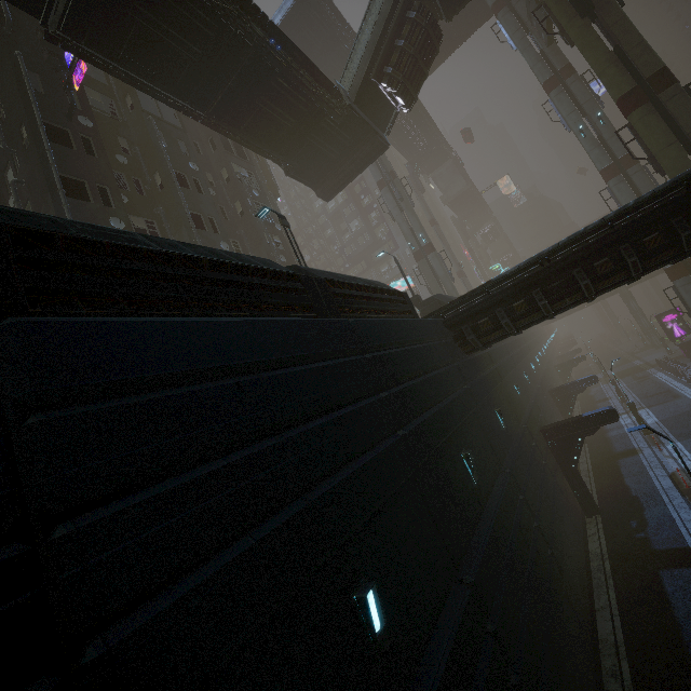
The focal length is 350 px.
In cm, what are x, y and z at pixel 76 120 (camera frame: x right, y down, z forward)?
(-1318, -1102, 1691)

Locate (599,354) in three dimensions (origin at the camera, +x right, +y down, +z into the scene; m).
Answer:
(53.86, 1.94, 73.19)

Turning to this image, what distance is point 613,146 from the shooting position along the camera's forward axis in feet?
87.4

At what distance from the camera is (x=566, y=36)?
64.1 ft

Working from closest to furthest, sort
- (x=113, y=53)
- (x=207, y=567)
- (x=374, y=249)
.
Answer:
(x=207, y=567) → (x=113, y=53) → (x=374, y=249)

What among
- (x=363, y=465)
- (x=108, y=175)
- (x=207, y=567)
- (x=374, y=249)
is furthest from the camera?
(x=374, y=249)

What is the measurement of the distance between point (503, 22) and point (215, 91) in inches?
1142

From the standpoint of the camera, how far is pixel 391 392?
7.94 metres

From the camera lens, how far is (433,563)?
6.61 m

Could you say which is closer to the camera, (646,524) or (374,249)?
(646,524)

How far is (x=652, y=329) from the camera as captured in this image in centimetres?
5253

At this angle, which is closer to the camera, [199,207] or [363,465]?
[363,465]

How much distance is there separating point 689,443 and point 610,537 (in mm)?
10597

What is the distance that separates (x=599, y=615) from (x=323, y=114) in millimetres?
26390

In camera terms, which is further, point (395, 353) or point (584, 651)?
point (584, 651)

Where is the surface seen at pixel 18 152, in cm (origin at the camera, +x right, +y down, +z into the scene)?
(-1490, -879, 1576)

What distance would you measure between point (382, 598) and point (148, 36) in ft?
64.3

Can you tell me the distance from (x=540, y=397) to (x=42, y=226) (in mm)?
27217

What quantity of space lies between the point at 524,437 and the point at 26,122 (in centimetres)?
2600

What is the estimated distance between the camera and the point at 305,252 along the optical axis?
67.6m

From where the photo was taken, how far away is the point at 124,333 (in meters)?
3.81

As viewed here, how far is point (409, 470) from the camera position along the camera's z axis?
7031mm

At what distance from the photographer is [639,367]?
46000mm
